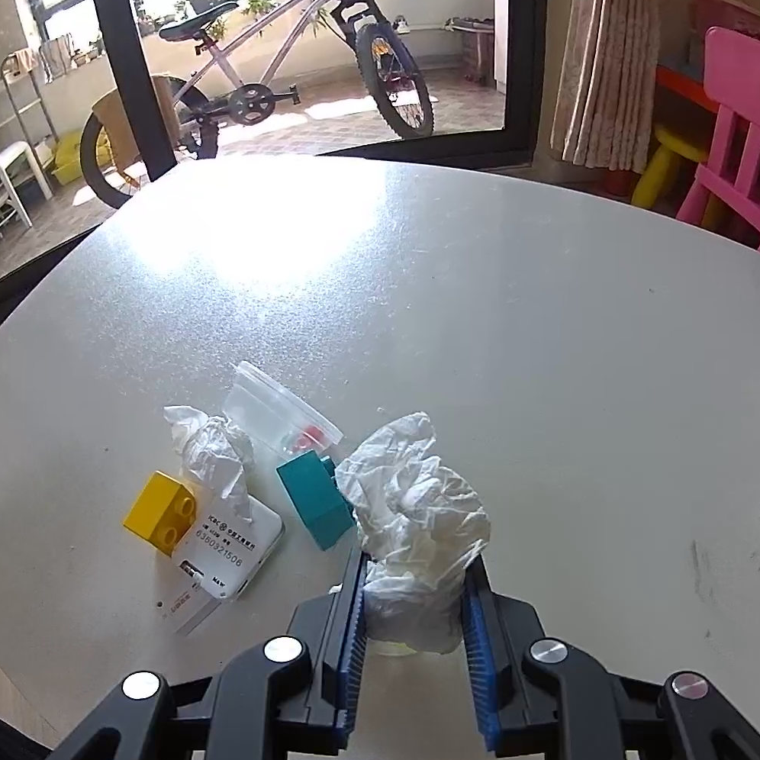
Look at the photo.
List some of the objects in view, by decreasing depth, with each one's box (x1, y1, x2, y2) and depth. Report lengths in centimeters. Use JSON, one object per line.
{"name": "clear plastic container", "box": [223, 362, 343, 459], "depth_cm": 20.2}
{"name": "teal toy block", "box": [276, 451, 353, 550], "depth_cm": 19.4}
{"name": "yellow toy block", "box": [122, 472, 196, 556], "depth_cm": 18.9}

